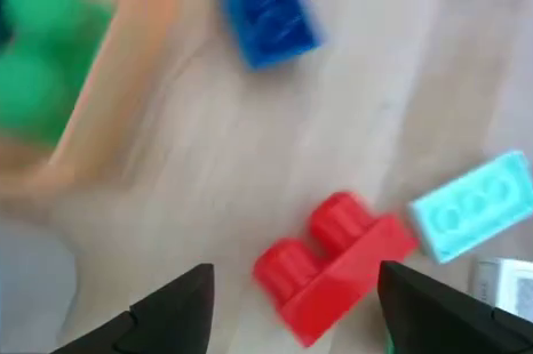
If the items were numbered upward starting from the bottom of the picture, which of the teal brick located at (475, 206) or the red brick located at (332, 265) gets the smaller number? The red brick.
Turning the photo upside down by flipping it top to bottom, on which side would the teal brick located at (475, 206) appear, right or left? Right.
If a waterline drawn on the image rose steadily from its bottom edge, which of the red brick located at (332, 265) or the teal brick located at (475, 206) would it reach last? The teal brick.
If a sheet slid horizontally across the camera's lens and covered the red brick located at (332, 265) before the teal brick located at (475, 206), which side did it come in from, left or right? Left.
